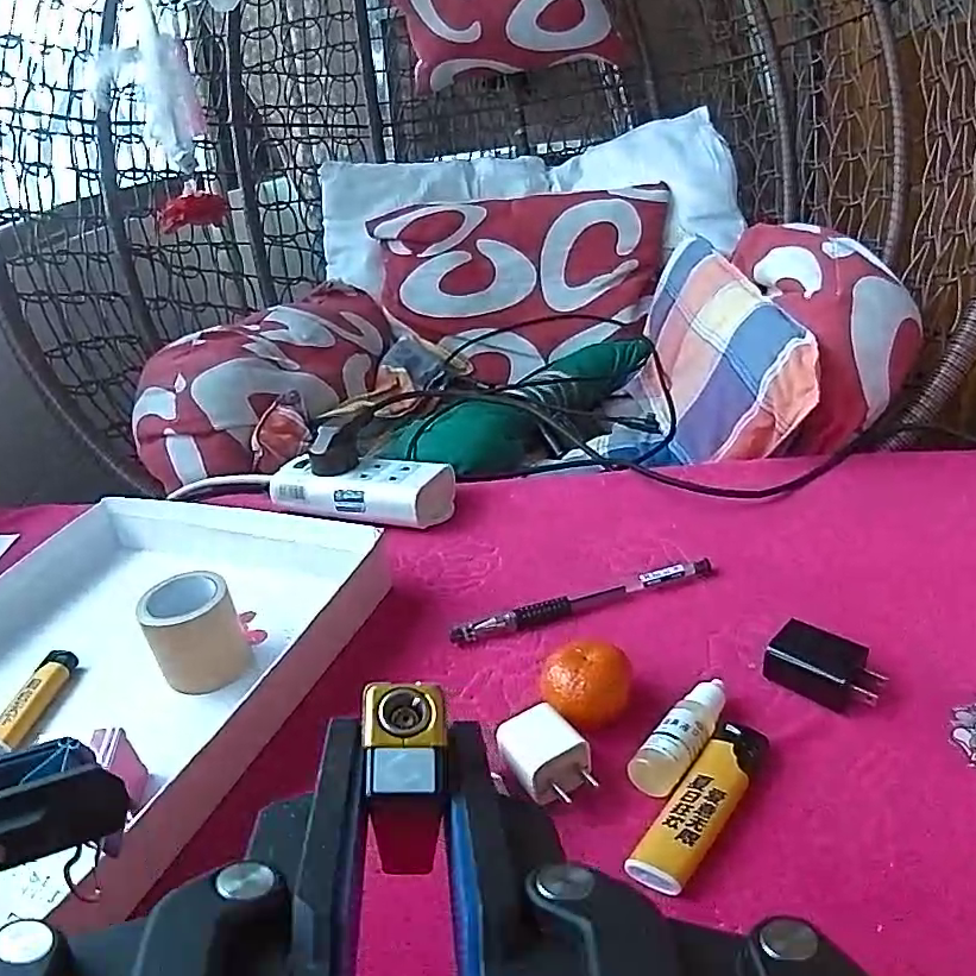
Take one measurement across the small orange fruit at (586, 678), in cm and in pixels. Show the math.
True size ~ 3.8 cm
Opposite edges: (555, 651), (622, 710)
Apparent size = sqrt((622 - 555)**2 + (710 - 651)**2) = 89 px
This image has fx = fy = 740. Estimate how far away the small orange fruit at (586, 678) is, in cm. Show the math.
Distance = focal length * true size / apparent size = 740 * 3.8 / 89 = 31.6 cm
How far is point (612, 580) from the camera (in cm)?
39.2
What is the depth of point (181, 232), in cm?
83.1
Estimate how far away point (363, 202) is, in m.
0.925
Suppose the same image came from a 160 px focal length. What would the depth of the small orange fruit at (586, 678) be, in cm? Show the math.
Distance = focal length * true size / apparent size = 160 * 3.8 / 89 = 6.8 cm
